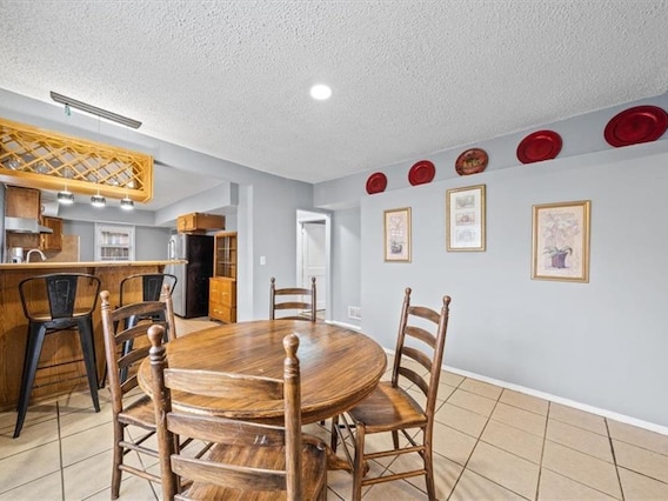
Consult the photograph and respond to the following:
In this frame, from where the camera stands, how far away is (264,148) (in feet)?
10.3

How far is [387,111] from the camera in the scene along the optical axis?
2384 millimetres

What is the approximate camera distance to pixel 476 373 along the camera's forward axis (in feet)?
9.62

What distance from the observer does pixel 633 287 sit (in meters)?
2.20

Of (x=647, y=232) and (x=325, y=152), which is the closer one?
(x=647, y=232)

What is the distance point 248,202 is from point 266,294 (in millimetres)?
1315

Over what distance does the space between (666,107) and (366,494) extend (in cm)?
334

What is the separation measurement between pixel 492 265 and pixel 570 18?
76.1 inches

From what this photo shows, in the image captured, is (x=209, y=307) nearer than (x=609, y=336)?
No

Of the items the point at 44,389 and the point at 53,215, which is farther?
the point at 53,215

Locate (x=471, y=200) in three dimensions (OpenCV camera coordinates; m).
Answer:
(1.40, -0.51, 2.97)

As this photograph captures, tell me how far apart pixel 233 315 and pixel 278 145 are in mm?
3137

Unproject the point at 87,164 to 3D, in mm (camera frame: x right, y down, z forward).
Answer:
(-2302, -803, 2558)

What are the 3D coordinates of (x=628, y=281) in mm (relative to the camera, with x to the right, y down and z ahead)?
(2215, 236, 2214)

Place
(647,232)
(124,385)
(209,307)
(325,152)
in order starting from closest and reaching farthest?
(124,385)
(647,232)
(325,152)
(209,307)

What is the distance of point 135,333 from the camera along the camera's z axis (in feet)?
4.93

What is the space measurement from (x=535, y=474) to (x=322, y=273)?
4728 millimetres

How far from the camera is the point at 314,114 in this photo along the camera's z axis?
241 centimetres

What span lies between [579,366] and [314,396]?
2.53m

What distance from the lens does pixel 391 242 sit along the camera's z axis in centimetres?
358

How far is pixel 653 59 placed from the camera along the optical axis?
1803mm

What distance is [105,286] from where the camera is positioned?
263cm

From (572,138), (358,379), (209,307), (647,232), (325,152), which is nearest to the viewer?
(358,379)
